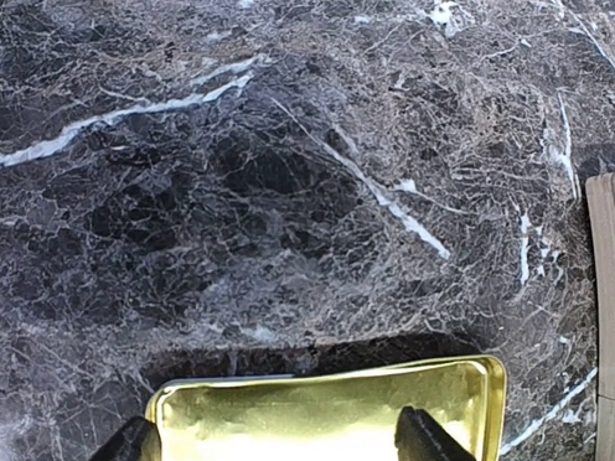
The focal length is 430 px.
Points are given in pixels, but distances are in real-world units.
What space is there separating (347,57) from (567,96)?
0.530 feet

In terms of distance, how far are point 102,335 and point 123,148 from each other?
0.084m

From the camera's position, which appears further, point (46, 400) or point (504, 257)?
point (504, 257)

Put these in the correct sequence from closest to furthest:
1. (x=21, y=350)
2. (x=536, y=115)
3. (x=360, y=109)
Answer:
(x=21, y=350) → (x=360, y=109) → (x=536, y=115)

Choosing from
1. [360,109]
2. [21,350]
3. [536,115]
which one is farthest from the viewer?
[536,115]

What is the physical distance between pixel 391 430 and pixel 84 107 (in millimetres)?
214

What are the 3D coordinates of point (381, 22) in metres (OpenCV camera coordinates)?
(0.042, -0.113, 0.213)

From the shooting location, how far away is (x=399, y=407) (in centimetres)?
19.4

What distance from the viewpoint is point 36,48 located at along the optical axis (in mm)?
168

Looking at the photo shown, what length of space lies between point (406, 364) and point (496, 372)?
5.6 cm

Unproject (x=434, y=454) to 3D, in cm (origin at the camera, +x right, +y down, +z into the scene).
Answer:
(2.6, 4.5, 7.6)

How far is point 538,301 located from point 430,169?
10.3 centimetres

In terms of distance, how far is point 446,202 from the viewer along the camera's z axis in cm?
21.1

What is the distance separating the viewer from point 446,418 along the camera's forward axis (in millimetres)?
200

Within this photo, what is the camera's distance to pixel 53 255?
0.541 ft

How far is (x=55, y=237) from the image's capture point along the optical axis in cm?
16.6

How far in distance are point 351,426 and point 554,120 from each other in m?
0.219

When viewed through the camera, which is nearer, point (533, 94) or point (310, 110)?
point (310, 110)

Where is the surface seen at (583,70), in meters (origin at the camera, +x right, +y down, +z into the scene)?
(0.205, -0.113, 0.252)

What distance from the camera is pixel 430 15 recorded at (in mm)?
222

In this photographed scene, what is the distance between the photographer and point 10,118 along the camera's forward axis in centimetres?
16.4

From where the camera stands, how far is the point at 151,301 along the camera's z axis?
0.174 metres

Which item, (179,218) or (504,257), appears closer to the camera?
(179,218)
